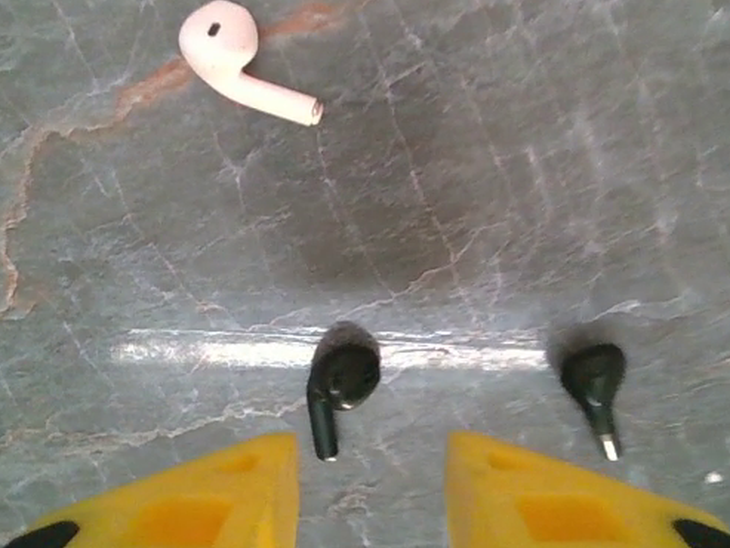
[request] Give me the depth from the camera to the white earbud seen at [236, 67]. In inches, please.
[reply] About 4.6 in from the camera.
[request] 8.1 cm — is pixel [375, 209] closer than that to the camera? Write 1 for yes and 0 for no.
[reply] 0
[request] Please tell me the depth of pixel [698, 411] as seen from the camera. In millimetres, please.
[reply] Roughly 149 mm from the viewpoint.
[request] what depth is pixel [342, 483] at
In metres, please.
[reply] Approximately 0.157 m.
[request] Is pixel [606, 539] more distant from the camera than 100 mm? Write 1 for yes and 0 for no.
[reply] 0
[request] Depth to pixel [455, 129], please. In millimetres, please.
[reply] 128 mm or so.
